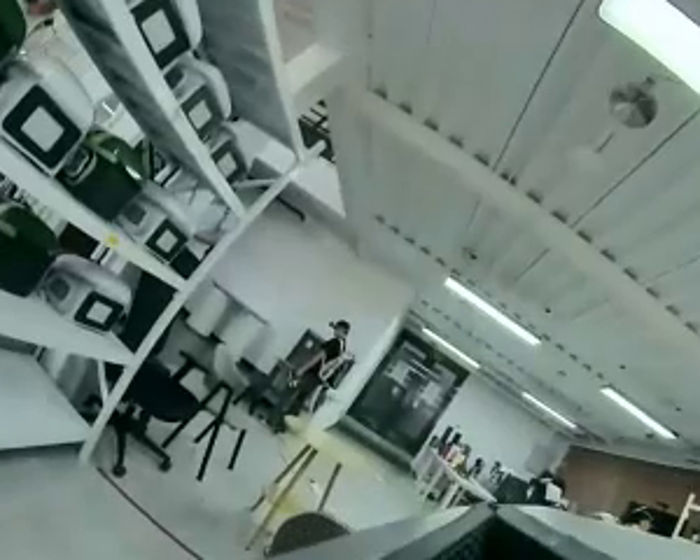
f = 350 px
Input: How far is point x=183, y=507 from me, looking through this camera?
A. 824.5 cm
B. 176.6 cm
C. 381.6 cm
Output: B.
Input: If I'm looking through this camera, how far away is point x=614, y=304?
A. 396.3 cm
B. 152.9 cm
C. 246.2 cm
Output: C.
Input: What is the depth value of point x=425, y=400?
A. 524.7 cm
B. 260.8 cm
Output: A.
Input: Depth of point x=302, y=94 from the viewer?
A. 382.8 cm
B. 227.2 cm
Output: B.
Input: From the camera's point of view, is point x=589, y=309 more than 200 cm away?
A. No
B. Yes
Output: B.
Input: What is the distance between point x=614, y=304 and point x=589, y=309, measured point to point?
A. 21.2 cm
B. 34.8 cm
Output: B.
